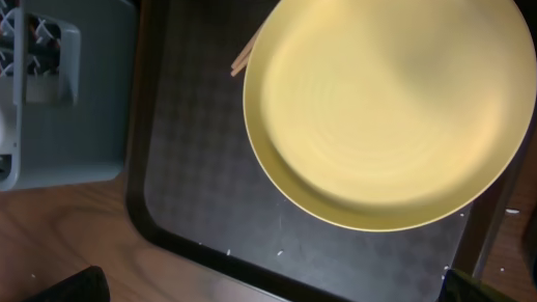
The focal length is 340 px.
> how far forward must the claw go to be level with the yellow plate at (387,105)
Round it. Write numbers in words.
seven inches
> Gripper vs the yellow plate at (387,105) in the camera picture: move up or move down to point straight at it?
up
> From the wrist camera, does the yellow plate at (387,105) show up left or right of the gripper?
right
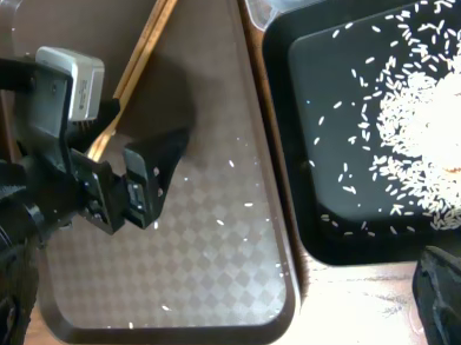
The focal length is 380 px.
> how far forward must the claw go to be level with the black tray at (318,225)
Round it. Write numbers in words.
seven inches
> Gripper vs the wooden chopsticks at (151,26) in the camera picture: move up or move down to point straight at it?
up
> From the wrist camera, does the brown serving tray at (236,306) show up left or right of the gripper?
right
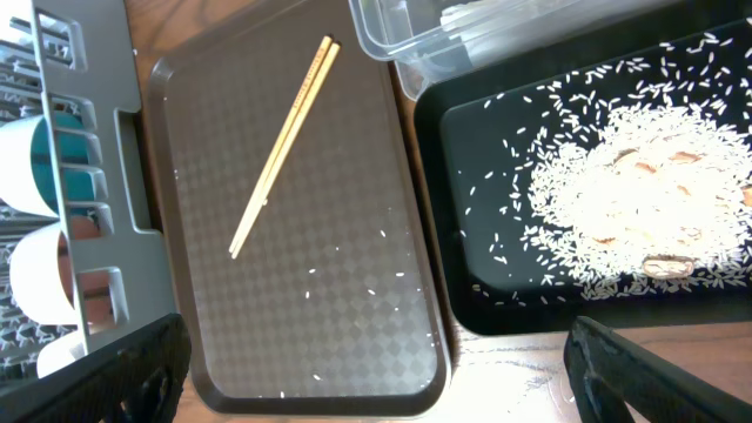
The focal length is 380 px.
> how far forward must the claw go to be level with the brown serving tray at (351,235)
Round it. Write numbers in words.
nine inches
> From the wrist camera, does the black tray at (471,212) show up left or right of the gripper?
right
